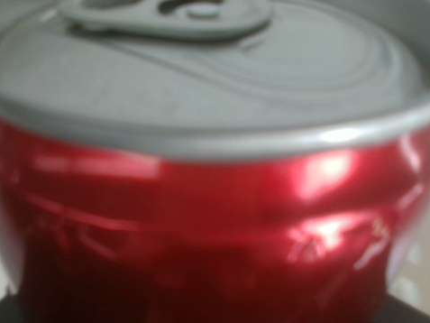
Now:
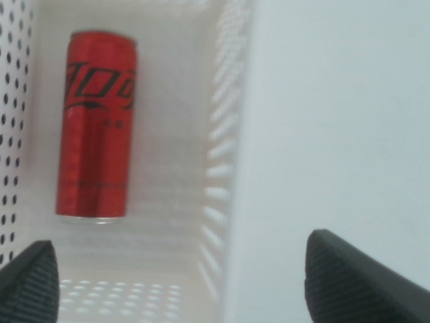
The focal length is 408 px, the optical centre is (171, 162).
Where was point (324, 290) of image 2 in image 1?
on the gripper
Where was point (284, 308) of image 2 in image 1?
out of view
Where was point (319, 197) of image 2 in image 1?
out of view
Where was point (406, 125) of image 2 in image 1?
out of view
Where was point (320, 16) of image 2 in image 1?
out of view
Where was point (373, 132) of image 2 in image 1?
out of view
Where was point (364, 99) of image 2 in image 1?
out of view
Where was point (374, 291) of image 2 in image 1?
on the gripper
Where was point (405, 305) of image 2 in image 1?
on the gripper
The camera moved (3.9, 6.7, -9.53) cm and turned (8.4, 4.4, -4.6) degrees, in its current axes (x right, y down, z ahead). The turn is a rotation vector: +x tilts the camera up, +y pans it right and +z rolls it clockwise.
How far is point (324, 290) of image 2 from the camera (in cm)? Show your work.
Match in image 1: it moves with the camera, so can't triangulate
Depth by eye ≈ 10.7 cm
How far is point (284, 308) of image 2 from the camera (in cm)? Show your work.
Match in image 1: out of view, so can't triangulate
Depth by eye ≈ 33.7 cm
